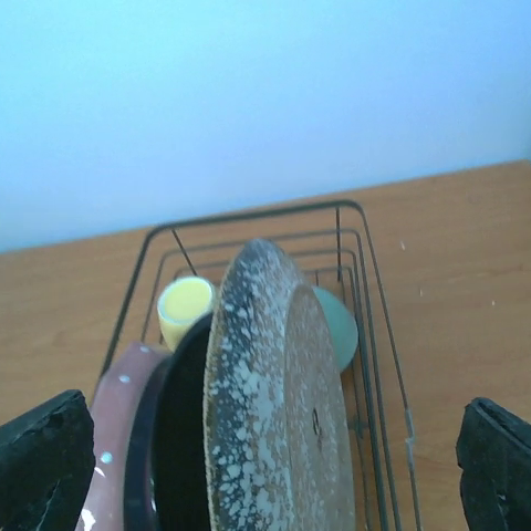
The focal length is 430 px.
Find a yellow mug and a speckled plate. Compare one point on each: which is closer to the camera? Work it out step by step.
Yellow mug: at (186, 299), depth ≈ 41.8 cm
Speckled plate: at (277, 439), depth ≈ 18.8 cm
Depths: 18.8 < 41.8
Closer to the camera: speckled plate
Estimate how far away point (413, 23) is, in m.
0.497
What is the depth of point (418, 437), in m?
0.405
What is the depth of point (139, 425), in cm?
28.0
